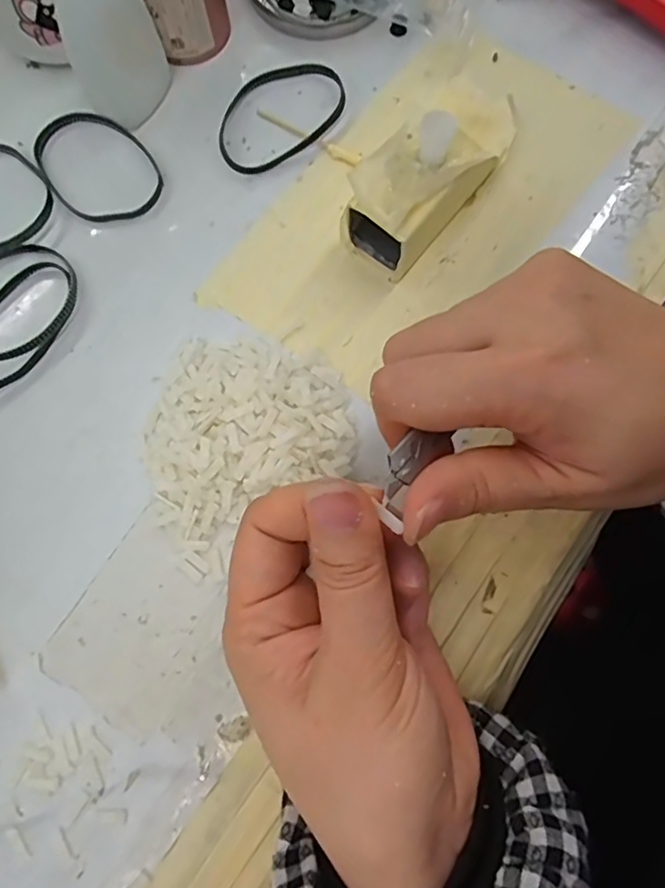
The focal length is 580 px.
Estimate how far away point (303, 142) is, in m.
0.279
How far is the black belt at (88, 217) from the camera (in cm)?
27.7
